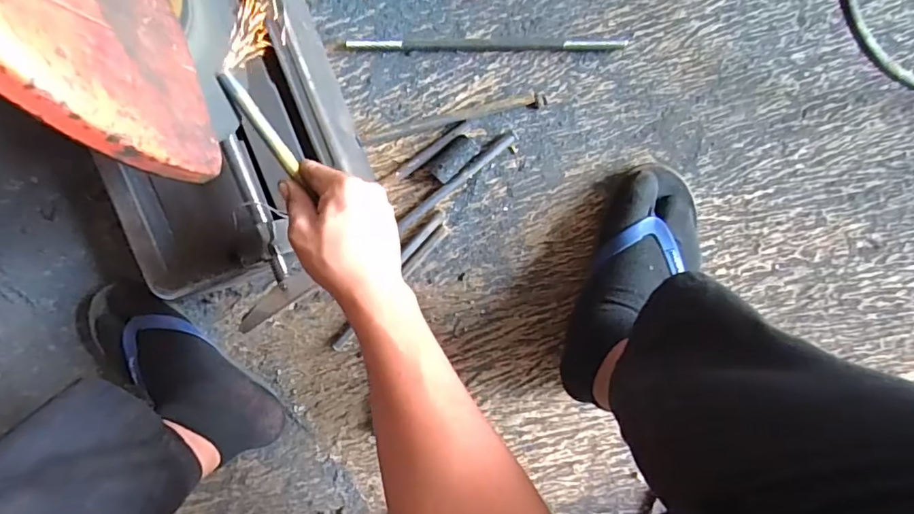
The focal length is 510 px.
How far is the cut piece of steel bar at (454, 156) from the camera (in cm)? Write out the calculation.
Edges: (433, 176), (475, 138)
Actual size ≈ 6.3 cm
Size in pixels = √((475 − 433)² + (176 − 138)²) = 57 px
Depth = focal length × actual size / size in pixels = 510 × 6.3 / 57 = 56.4 cm
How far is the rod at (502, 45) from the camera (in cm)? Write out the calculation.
Edges: (341, 46), (628, 43)
Actual size ≈ 31.3 cm
Size in pixels = √((628 − 341)² + (46 − 43)²) = 287 px
Depth = focal length × actual size / size in pixels = 510 × 31.3 / 287 = 55.6 cm
